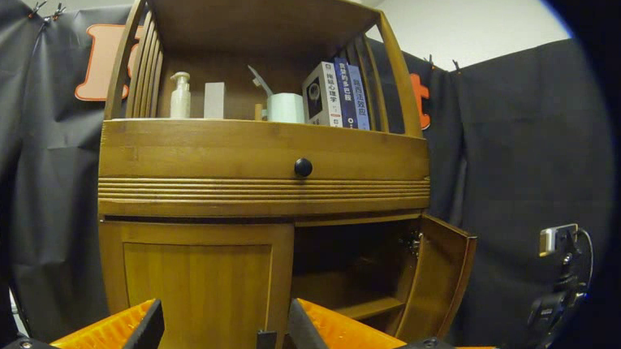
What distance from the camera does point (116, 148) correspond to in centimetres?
25.1

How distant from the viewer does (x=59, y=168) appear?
44.0cm

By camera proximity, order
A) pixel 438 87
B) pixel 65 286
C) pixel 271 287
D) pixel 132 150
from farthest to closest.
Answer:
pixel 438 87, pixel 65 286, pixel 271 287, pixel 132 150

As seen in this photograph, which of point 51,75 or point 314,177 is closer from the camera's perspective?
point 314,177

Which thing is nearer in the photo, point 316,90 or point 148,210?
point 148,210

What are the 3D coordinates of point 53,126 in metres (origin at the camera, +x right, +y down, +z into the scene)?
(-0.680, -0.170, 0.438)

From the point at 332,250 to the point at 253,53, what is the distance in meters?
0.69

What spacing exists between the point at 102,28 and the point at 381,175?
0.95 meters

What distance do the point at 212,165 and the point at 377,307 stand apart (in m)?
0.42

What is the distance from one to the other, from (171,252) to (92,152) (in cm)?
51.3

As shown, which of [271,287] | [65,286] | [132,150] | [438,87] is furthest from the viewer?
[438,87]

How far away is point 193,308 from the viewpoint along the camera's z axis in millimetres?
279

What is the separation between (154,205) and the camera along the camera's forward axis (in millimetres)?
266

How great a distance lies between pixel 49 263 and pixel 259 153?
2.131ft

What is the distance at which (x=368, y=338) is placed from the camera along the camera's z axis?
0.10 meters

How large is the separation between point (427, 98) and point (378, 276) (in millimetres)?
873

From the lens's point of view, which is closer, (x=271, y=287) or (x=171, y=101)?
(x=271, y=287)

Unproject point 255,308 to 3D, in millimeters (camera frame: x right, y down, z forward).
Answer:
(-65, 215, 316)

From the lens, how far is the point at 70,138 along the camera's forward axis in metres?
0.47

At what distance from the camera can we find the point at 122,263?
0.24 m

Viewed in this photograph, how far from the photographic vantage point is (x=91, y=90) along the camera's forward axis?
518 mm

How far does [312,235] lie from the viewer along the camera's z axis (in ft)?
2.17

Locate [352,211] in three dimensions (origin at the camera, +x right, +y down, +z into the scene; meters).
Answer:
(0.064, 0.060, 0.376)
